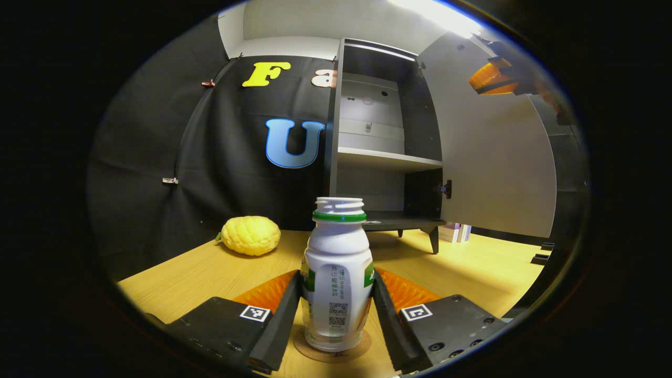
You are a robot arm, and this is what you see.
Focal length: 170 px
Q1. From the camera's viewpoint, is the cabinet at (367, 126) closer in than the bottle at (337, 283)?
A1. no

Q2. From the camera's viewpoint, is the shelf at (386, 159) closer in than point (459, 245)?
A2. yes

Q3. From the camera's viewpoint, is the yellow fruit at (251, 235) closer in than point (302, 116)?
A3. yes

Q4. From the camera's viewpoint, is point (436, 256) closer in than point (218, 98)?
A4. yes

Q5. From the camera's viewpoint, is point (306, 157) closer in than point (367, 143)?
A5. no

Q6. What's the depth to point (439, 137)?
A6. 471 millimetres

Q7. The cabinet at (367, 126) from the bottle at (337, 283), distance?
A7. 754 millimetres

